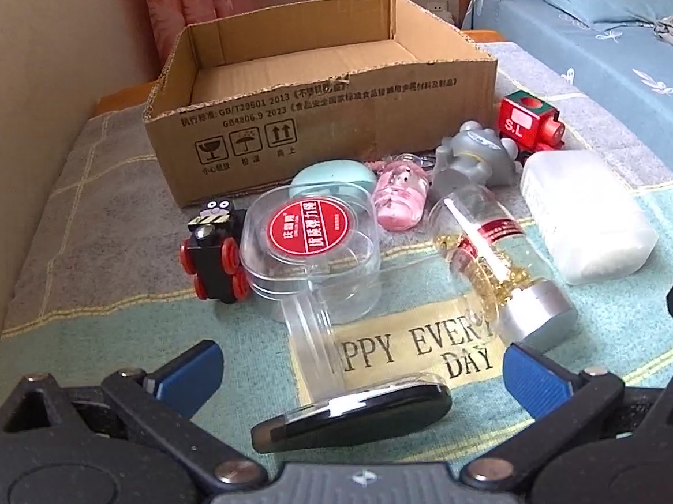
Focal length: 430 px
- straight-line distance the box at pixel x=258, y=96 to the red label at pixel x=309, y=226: 9.7cm
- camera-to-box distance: 25.7cm
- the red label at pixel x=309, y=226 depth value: 22.9cm
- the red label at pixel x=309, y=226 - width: 4.5cm
